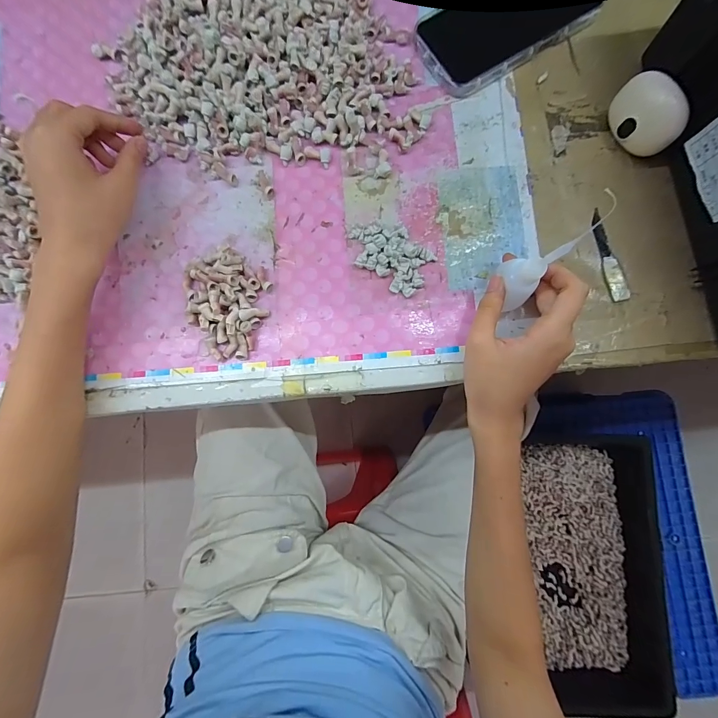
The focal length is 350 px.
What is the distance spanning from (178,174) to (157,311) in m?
0.125

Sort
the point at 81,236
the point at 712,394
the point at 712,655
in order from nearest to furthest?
the point at 81,236
the point at 712,655
the point at 712,394

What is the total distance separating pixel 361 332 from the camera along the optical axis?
288mm

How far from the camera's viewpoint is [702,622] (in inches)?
27.30

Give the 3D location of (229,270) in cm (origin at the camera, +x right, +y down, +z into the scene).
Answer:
(-10.6, -7.2, 28.3)

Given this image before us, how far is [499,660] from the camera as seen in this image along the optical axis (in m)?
0.284

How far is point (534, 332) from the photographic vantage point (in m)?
0.235

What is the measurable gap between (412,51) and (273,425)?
1.291 feet

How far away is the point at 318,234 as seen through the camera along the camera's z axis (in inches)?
11.73

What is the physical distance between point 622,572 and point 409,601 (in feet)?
1.778

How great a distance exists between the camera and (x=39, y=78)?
0.320 meters

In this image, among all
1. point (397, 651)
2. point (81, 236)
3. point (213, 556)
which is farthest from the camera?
point (213, 556)

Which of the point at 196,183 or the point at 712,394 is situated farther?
the point at 712,394

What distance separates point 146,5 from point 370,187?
270 mm

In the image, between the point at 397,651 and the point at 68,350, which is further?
the point at 397,651

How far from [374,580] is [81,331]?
37.3 centimetres

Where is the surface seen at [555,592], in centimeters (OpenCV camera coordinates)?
(38.5, 45.7, 67.9)

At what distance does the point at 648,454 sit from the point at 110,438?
1.394 m

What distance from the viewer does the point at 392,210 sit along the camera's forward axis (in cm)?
30.1

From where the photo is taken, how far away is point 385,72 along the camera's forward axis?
309 mm

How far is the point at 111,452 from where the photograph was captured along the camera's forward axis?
110.2 centimetres

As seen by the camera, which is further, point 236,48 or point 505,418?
point 236,48

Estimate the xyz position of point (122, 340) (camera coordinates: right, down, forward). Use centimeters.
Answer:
(-19.7, -1.5, 28.9)
